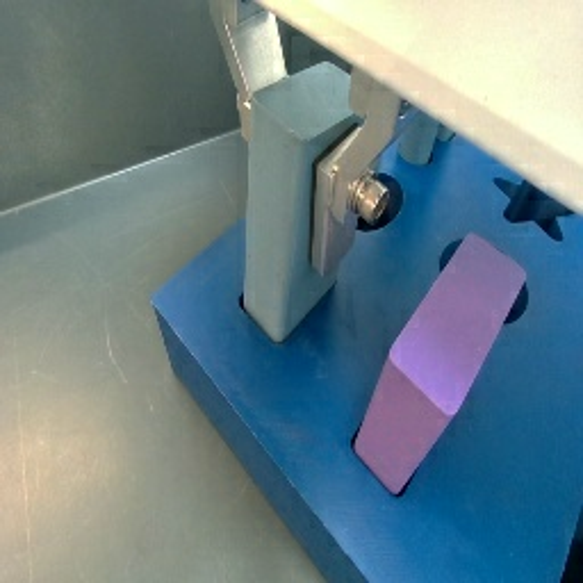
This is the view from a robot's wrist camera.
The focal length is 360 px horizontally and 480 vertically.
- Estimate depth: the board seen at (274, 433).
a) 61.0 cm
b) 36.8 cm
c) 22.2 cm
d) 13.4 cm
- d)
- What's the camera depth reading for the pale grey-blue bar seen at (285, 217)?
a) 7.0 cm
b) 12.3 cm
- b)
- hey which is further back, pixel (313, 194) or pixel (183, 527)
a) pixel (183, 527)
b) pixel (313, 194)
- a)
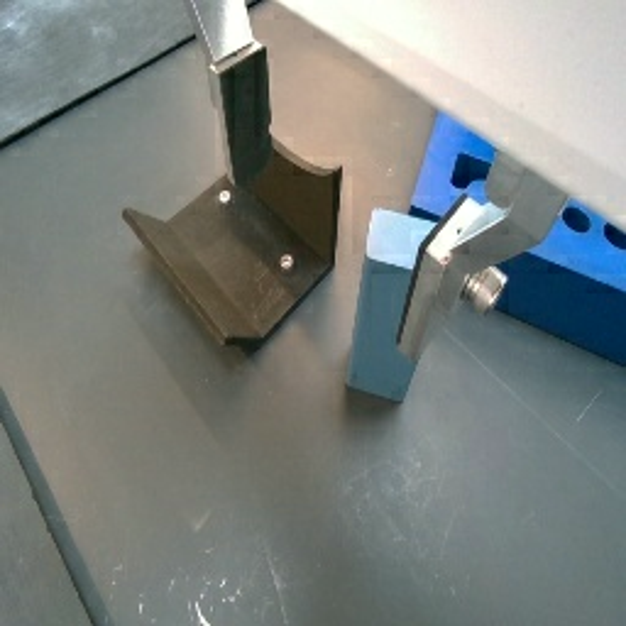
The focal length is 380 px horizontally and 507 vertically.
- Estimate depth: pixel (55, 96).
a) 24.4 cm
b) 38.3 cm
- b)
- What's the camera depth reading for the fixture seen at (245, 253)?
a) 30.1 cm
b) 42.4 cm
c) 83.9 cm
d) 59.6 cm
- a)
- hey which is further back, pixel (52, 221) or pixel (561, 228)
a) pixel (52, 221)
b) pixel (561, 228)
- a)
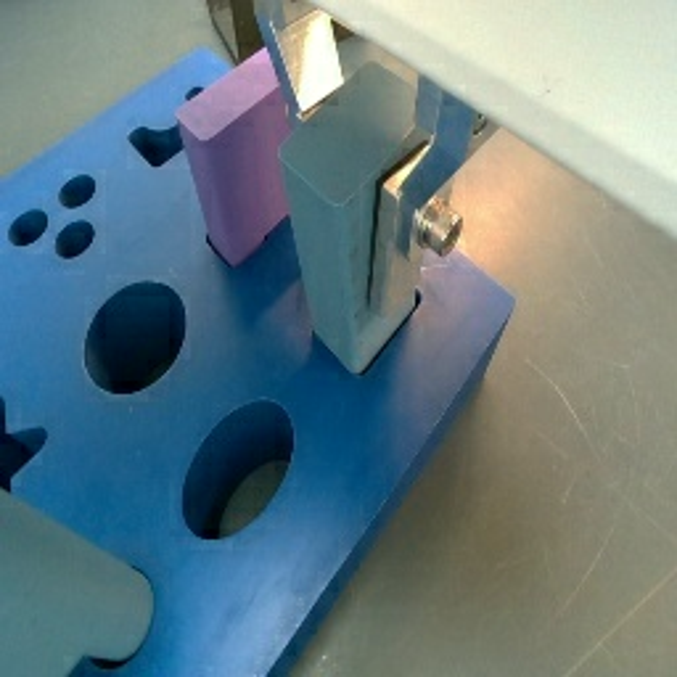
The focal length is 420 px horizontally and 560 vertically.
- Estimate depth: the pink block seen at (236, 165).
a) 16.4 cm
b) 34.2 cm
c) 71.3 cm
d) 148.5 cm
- a)
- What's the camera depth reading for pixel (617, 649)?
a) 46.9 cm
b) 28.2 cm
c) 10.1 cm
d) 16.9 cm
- d)
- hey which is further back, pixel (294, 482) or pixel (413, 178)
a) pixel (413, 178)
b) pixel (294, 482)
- b)
